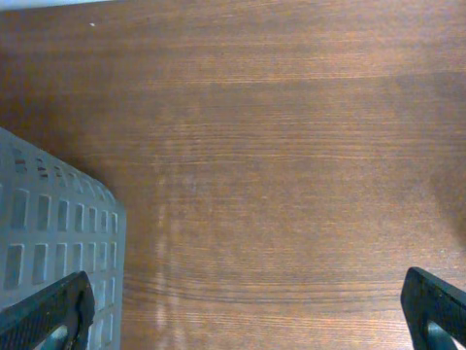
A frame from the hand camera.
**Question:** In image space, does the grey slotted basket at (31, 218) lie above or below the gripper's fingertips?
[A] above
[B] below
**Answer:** [A] above

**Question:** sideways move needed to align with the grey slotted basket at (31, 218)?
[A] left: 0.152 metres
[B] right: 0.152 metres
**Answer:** [A] left: 0.152 metres

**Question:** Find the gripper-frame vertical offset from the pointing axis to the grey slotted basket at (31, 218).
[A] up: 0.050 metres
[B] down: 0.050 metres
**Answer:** [B] down: 0.050 metres

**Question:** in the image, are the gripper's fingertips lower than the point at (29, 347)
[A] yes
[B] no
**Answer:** [B] no

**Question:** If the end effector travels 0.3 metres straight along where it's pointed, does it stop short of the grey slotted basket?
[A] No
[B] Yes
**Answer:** [A] No

